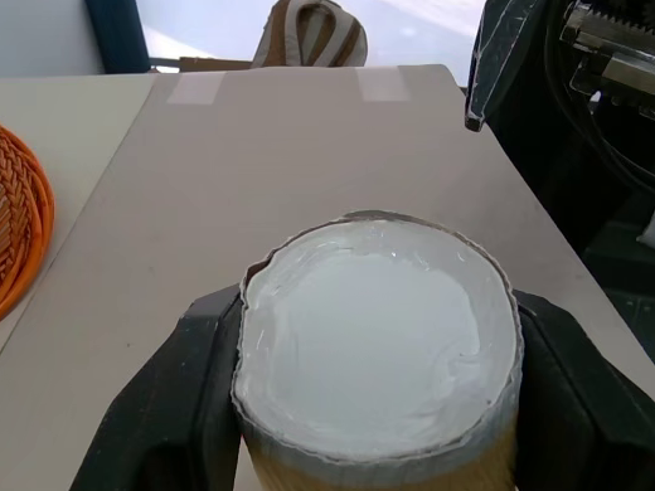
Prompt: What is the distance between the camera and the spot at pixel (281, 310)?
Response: 8.2 cm

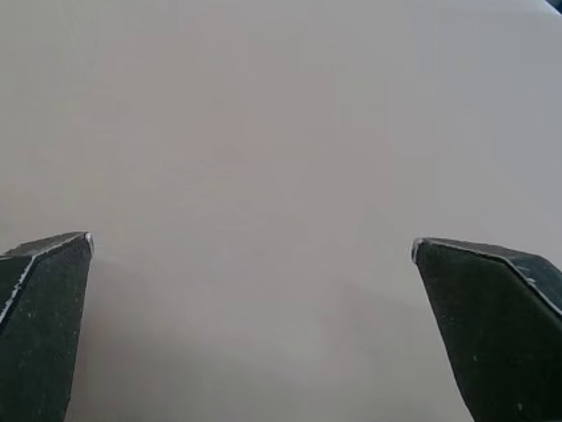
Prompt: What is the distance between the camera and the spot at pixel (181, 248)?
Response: 11.5 cm

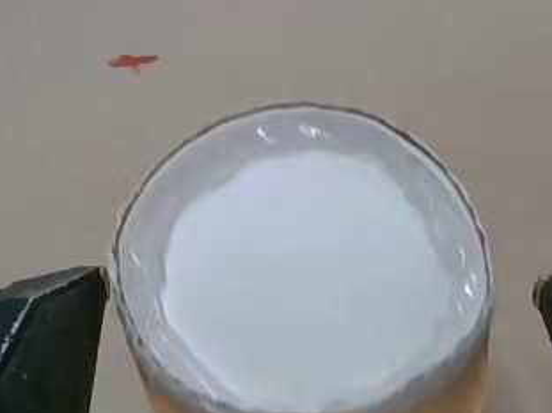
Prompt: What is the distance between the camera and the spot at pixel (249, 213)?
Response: 10.8 cm

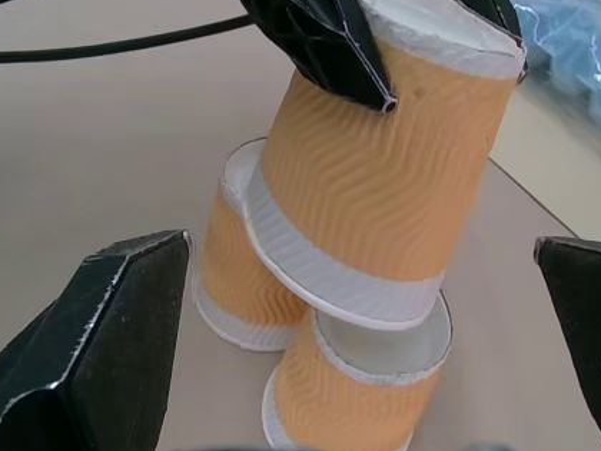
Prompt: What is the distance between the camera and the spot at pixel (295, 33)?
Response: 15.3 cm

